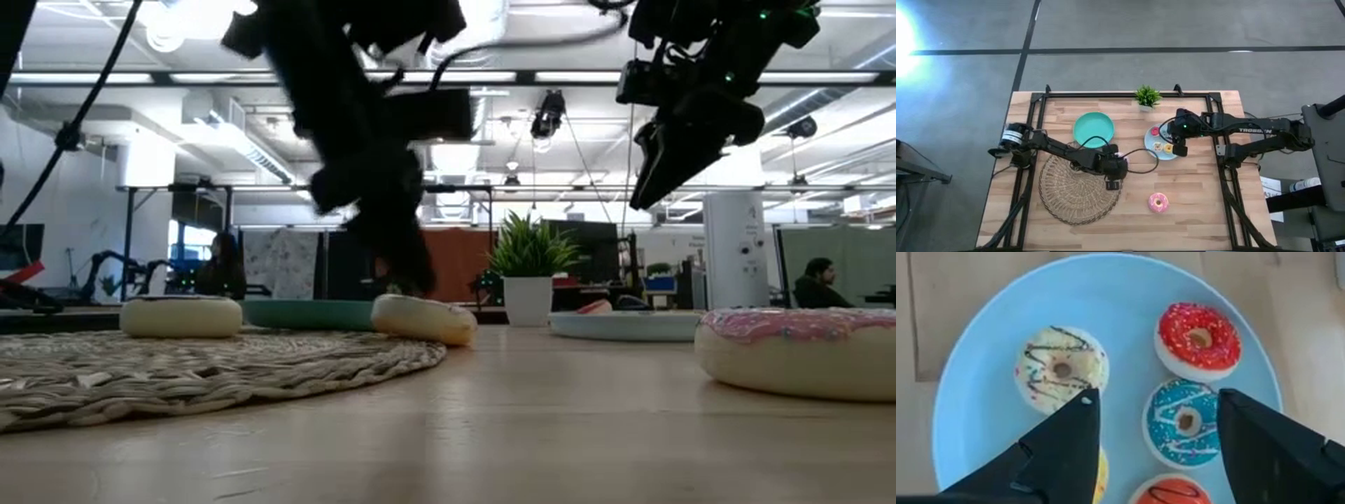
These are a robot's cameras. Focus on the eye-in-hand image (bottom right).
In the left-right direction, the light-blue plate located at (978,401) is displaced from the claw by 9 centimetres to the left.
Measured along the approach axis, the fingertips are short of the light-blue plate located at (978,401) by 9 centimetres.
